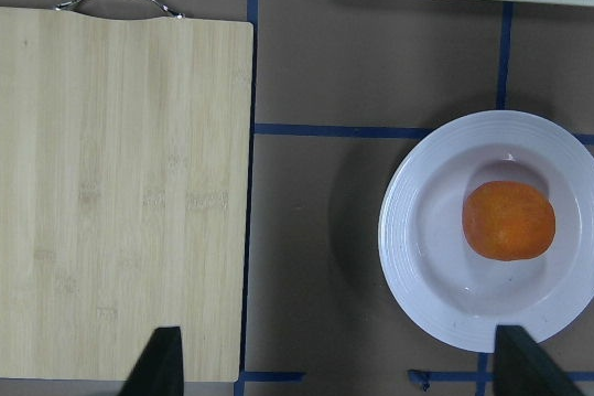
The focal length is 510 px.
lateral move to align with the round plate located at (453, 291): Right 14.0 centimetres.
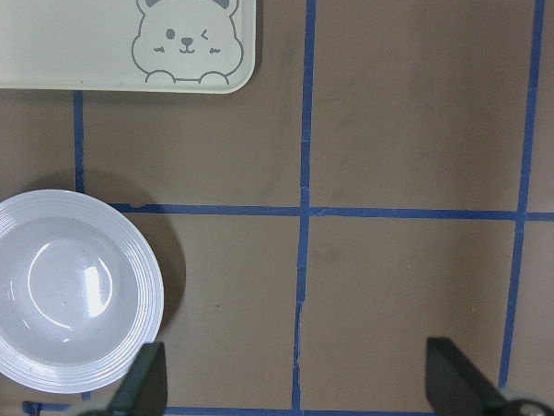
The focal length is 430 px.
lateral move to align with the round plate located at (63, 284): Left 23.3 centimetres.
